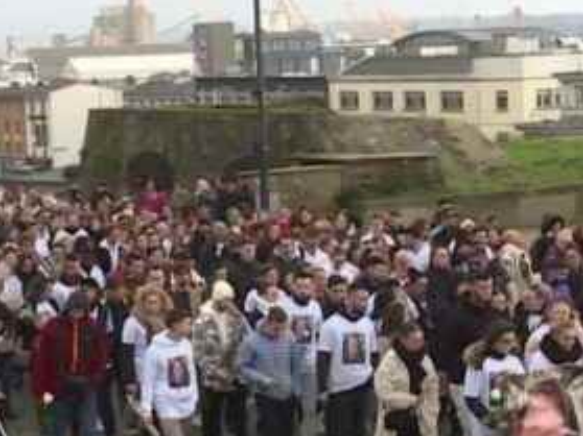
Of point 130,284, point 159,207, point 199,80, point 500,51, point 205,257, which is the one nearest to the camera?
point 130,284

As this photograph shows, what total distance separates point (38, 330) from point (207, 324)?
170 cm

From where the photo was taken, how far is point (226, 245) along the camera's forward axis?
18163 millimetres

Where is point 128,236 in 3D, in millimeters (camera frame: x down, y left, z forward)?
(238, 2061, 18859)

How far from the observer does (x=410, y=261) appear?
16.1 metres

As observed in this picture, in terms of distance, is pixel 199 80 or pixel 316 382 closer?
pixel 316 382

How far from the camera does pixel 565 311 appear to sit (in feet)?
38.0

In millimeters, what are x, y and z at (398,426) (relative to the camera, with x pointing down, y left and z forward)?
(1640, -832, 11852)

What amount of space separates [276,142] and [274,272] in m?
23.8

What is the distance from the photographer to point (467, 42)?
7855 centimetres

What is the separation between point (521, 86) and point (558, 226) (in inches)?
2278

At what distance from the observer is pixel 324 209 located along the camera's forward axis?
31996 millimetres

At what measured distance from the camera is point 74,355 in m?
12.4

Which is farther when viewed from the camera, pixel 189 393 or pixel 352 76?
pixel 352 76

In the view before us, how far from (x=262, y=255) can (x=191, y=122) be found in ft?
77.8

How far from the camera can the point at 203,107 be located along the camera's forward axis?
4356cm

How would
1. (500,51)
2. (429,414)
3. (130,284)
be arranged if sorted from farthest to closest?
(500,51) > (130,284) > (429,414)

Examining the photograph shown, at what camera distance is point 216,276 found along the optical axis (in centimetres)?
1670

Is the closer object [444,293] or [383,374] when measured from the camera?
[383,374]

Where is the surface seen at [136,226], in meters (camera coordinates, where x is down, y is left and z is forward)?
(0.11, 2.04, 19.66)

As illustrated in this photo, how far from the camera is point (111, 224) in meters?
20.0

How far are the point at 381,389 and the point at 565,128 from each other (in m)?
55.3

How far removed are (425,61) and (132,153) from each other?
36.0 m
